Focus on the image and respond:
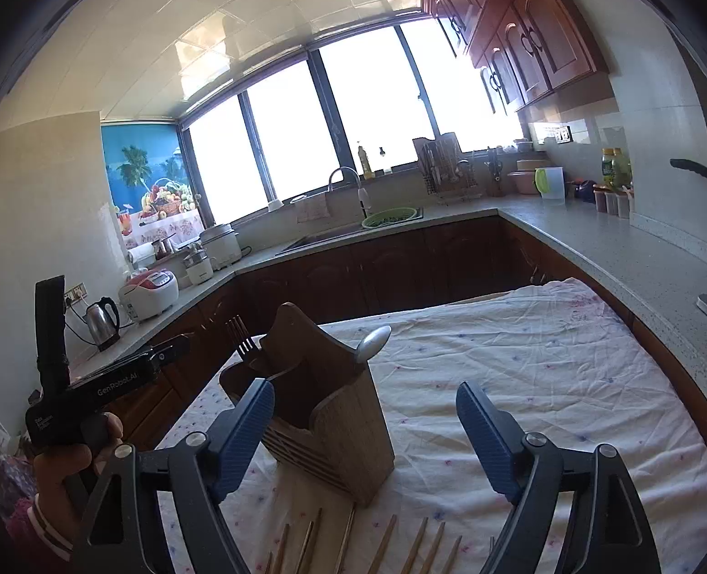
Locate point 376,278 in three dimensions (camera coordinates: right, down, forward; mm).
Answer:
(114, -42, 1366)

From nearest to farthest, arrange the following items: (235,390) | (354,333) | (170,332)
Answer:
1. (235,390)
2. (354,333)
3. (170,332)

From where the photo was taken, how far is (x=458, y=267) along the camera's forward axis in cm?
124.9

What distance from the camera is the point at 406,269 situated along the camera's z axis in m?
1.31

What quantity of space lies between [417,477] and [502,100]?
168.7 cm

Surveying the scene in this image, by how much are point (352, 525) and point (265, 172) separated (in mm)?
2276

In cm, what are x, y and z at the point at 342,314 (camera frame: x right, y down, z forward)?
(-5.7, 14.5, 149.3)

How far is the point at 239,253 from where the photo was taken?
1908mm

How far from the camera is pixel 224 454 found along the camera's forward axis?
6.9cm

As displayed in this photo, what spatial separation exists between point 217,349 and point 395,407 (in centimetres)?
124.7

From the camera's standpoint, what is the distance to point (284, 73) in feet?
5.57

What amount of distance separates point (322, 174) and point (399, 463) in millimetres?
2020

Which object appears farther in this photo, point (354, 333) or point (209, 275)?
point (209, 275)

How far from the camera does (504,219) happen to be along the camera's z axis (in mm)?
1013

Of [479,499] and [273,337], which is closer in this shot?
[479,499]

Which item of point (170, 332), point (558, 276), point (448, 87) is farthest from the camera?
point (448, 87)

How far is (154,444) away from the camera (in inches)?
31.26

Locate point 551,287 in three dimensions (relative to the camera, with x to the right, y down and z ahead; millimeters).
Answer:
(384, -6, 448)

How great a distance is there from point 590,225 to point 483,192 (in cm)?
93.3

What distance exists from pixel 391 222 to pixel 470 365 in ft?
3.60

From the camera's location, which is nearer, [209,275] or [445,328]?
[445,328]

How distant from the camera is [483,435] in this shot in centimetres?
8.1

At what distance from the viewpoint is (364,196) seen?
1.62 meters
